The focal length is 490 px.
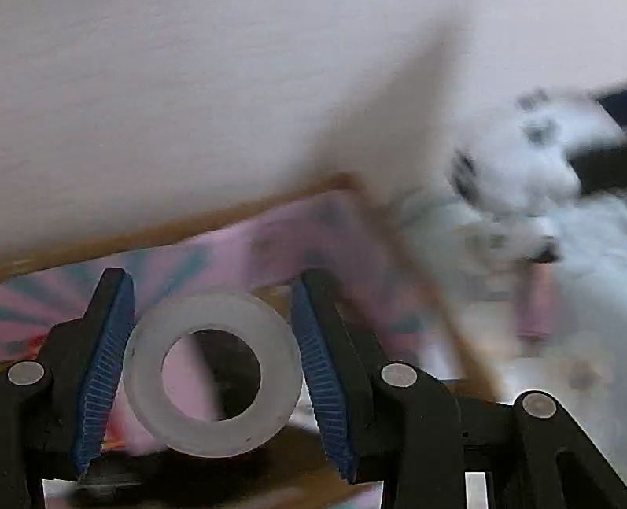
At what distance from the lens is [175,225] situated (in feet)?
0.98

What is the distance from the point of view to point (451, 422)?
0.07 metres

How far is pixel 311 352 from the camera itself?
10.7 cm

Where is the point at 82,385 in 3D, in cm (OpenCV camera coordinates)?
(-4.0, 2.5, 7.8)

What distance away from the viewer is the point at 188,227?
303 millimetres

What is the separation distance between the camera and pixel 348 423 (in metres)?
0.08

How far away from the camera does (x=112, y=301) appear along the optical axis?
10.3cm

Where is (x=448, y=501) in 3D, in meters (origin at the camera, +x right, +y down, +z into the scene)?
(0.021, 0.035, 0.061)

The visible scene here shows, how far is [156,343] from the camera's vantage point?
12.3 cm

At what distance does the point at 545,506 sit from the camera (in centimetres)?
6.1

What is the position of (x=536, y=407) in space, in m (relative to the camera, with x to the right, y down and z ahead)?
(0.042, 0.028, 0.079)

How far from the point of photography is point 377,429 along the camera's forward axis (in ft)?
0.27
